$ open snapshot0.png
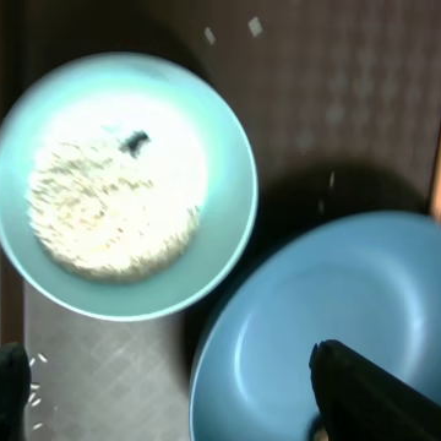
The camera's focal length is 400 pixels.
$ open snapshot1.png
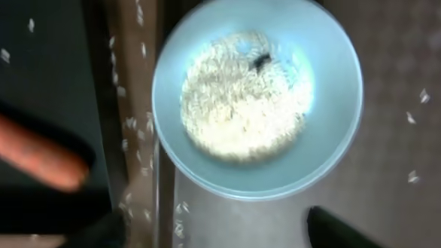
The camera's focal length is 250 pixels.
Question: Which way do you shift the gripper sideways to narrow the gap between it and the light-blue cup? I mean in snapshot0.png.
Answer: left

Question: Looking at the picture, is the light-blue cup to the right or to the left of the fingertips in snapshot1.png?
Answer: right

